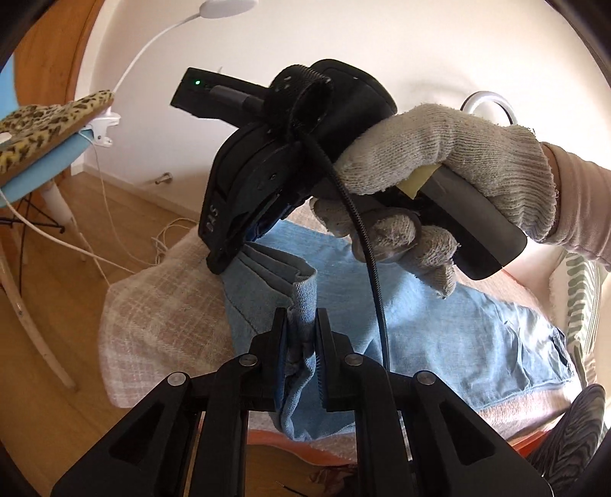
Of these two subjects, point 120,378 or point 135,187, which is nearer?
point 120,378

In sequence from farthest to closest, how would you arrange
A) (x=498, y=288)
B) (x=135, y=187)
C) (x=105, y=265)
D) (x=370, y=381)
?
(x=135, y=187), (x=105, y=265), (x=498, y=288), (x=370, y=381)

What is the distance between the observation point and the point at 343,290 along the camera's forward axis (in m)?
0.22

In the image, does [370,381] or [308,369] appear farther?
[308,369]

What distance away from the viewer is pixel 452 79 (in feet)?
1.44

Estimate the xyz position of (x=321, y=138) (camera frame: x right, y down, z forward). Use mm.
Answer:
(8, -45, 84)

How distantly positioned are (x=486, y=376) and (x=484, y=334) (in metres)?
0.07

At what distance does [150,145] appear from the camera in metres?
0.73

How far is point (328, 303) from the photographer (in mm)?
207

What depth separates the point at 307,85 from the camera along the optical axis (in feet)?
0.22

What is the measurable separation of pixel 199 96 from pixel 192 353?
6.21 inches

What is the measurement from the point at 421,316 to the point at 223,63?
83.3 cm

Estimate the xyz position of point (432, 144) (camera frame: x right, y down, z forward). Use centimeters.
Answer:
(4.8, -4.0, 7.0)

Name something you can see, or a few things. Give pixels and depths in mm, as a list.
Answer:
- blanket (160, 306): 155 mm
- pants (438, 329): 228 mm

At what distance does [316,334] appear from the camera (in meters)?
0.10

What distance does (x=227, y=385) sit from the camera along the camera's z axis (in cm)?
6.3

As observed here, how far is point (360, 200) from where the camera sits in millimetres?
103

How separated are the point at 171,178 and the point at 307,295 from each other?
912 millimetres
